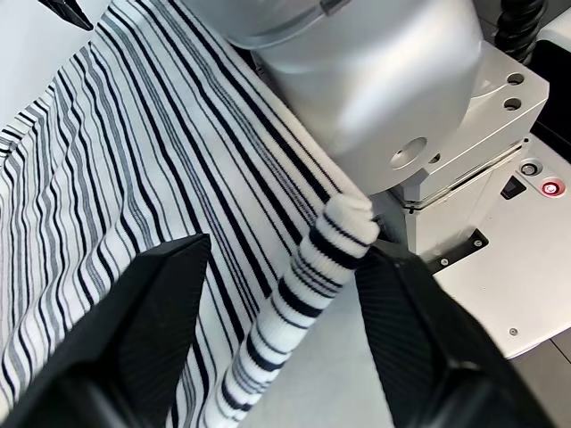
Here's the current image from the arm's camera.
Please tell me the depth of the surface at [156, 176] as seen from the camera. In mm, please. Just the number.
174
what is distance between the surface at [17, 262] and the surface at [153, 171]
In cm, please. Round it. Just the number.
16
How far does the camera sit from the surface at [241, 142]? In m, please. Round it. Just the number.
0.14
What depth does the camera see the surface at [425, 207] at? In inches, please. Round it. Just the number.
8
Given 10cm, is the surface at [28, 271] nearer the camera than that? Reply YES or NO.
NO.
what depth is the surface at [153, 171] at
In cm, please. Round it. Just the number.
18
